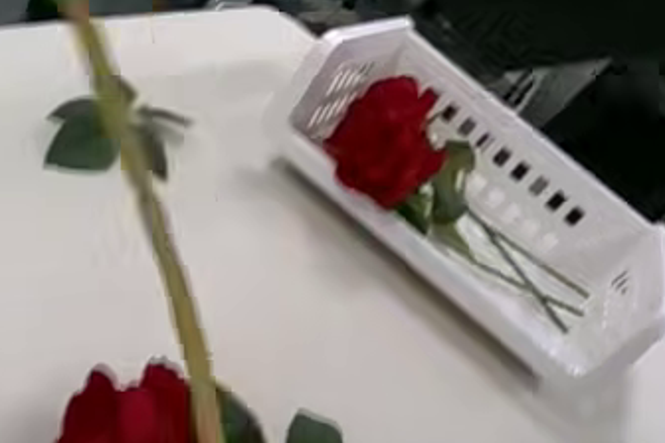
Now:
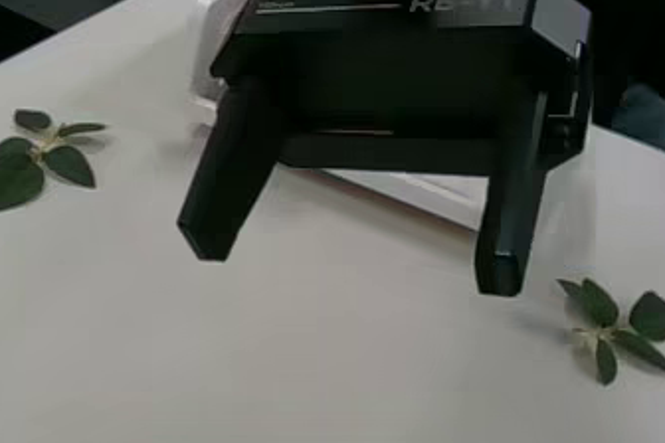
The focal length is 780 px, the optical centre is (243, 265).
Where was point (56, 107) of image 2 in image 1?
[141, 85]
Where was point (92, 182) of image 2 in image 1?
[164, 175]
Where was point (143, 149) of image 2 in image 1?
[220, 162]
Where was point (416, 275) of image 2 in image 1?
[466, 394]
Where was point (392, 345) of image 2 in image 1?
out of view
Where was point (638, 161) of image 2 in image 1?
out of view
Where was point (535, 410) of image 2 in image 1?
out of view
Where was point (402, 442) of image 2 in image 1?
out of view
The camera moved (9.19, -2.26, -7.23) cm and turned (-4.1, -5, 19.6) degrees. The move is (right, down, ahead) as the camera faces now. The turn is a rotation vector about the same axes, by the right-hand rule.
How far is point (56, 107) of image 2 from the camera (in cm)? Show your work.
Same point in image 1: (141, 85)
Lens distortion: small
Without the rotation = (141, 85) rotated by (4.1, 5, -19.6) degrees = (143, 62)
Shift in x = 143 - 56 = 87 px
Pixels from centre = 143 - 243 = -100 px
Depth = (focal length * move right - pixels from centre * move ahead) / shift = (780 * 9.19 - (-100) * (-7.23)) / 87 = (7168.2 - 723) / 87 = 6445.2 / 87 = 74.1 cm
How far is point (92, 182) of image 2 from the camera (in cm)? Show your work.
Same point in image 1: (164, 175)
Lens distortion: small
Without the rotation = (164, 175) rotated by (4.1, 5, -19.6) degrees = (195, 140)
Shift in x = 195 - 92 = 103 px
Pixels from centre = 195 - 243 = -48 px
Depth = (focal length * move right - pixels from centre * move ahead) / shift = (780 * 9.19 - (-48) * (-7.23)) / 103 = (7168.2 - 347.04) / 103 = 6821.16 / 103 = 66.2 cm
